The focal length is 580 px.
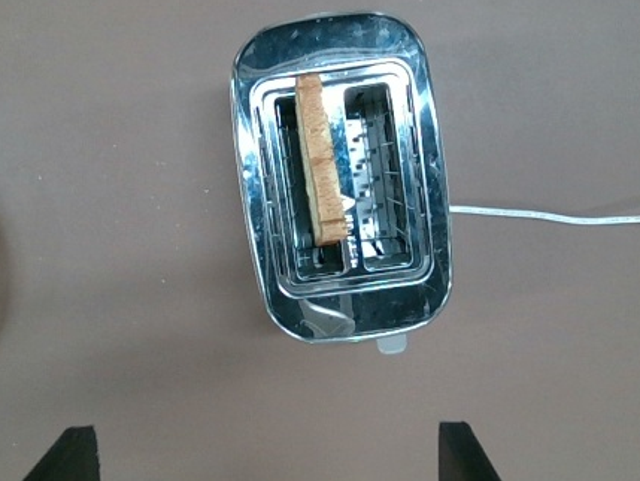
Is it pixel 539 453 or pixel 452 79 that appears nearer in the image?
pixel 452 79

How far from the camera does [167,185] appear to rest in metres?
0.618

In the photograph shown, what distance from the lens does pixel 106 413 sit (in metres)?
0.656

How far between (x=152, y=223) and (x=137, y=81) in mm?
152

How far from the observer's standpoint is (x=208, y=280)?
2.075 ft

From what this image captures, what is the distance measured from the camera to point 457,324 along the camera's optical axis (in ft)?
2.086

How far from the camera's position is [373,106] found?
474mm

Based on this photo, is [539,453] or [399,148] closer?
[399,148]

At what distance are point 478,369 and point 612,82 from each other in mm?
335

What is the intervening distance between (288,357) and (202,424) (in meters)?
0.127

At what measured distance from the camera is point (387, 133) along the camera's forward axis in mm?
475

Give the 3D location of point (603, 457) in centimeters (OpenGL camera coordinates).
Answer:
(31.7, -24.3, -65.6)

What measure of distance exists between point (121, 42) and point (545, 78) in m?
0.445

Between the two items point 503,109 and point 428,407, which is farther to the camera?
point 428,407

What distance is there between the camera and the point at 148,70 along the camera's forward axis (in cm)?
60.1

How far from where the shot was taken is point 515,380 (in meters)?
0.644

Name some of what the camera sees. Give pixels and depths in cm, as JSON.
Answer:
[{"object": "toast", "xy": [325, 160], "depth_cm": 39.7}]

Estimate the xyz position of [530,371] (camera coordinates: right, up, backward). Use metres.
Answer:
(0.231, -0.143, -0.642)
